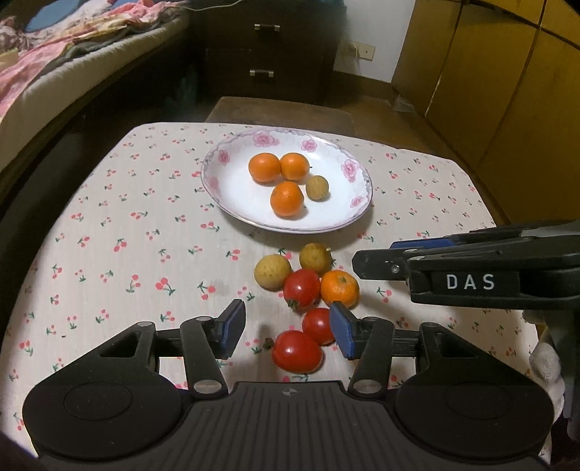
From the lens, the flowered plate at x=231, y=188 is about 29 cm away.
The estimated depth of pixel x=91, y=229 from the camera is 23 cm.
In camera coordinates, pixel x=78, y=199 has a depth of 25 cm.
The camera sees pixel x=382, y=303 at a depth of 23 cm.
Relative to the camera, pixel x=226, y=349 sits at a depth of 10 cm.
